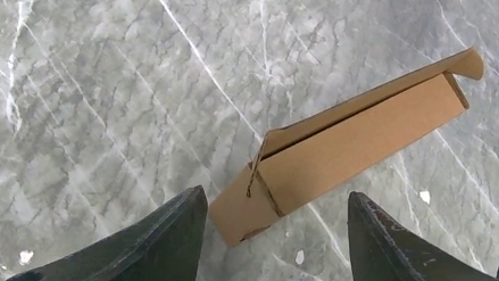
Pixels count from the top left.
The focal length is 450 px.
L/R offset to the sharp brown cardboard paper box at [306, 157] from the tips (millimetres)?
Right 11 mm.
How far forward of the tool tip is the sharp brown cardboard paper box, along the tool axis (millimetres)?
39 mm.
